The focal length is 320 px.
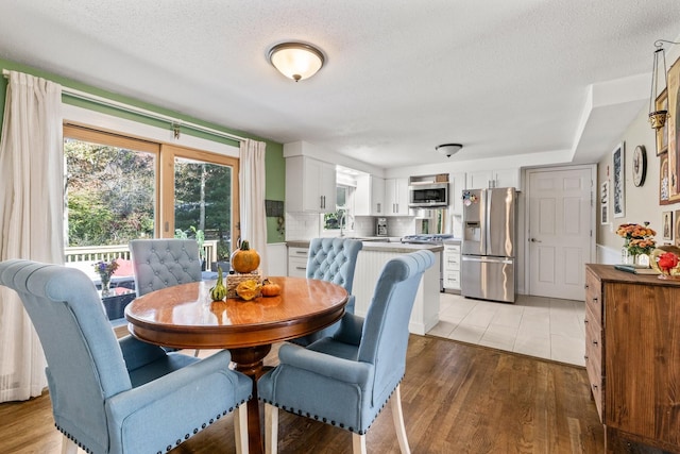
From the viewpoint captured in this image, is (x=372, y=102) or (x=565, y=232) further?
(x=565, y=232)

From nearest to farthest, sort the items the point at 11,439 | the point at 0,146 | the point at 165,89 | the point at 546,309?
the point at 11,439 → the point at 0,146 → the point at 165,89 → the point at 546,309

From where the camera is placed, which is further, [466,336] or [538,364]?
[466,336]

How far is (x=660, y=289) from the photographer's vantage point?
4.80 feet

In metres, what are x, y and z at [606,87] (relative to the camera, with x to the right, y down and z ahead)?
(2.03, -1.06, 2.43)

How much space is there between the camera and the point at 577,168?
486 centimetres

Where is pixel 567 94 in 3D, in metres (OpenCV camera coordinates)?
(1.89, -1.10, 2.65)

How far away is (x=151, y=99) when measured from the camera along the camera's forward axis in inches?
111

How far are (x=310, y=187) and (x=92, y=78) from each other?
2545mm

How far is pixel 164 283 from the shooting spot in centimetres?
237

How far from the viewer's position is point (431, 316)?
3531mm

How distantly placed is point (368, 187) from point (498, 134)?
99.3 inches

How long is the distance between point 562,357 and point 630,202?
1.52m

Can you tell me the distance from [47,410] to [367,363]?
85.2 inches

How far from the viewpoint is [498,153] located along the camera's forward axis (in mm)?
4910

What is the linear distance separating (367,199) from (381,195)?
0.50 m

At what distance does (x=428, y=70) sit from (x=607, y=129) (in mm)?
2063

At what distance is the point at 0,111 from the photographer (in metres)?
2.14

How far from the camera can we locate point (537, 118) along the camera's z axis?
3260 mm

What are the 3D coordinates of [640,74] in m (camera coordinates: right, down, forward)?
(2.17, -1.10, 2.30)

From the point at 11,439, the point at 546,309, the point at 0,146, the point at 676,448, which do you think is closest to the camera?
the point at 676,448

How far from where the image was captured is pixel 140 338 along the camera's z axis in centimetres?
135

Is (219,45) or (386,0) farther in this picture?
(219,45)
